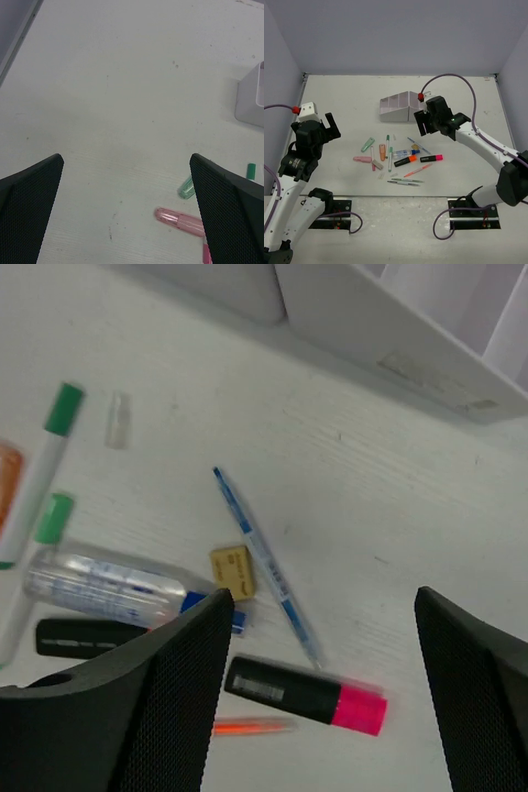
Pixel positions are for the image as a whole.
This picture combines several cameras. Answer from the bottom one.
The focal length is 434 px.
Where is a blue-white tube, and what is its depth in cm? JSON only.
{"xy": [104, 585], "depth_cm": 25.7}
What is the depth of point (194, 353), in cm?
25.9
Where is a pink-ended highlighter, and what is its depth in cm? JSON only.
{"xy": [306, 693], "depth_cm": 27.5}
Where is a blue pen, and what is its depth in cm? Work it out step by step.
Pixel: (266, 563)
Endpoints: (214, 469), (321, 665)
Span in pixels = sqrt((321 - 214)^2 + (665 - 469)^2) = 223 px
Physical span ≈ 14.4 cm
Depth = focal length * physical span / span in pixels = 434 * 14.4 / 223 = 28.0 cm
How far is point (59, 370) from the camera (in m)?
0.257
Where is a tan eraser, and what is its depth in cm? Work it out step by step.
Pixel: (232, 571)
Endpoints: (228, 547), (238, 600)
Span in pixels = sqrt((238 - 228)^2 + (600 - 547)^2) = 54 px
Physical span ≈ 3.3 cm
Depth = focal length * physical span / span in pixels = 434 * 3.3 / 54 = 26.5 cm
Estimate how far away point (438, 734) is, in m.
0.296
